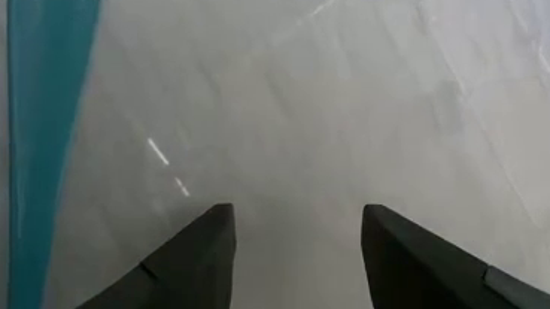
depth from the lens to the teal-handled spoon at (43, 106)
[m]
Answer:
0.098
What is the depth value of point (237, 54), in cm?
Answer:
11.7
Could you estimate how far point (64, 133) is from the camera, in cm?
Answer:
10.0
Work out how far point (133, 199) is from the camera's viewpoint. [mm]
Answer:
106
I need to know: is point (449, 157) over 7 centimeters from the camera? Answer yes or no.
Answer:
Yes
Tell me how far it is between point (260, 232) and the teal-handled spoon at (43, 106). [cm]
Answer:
5.6
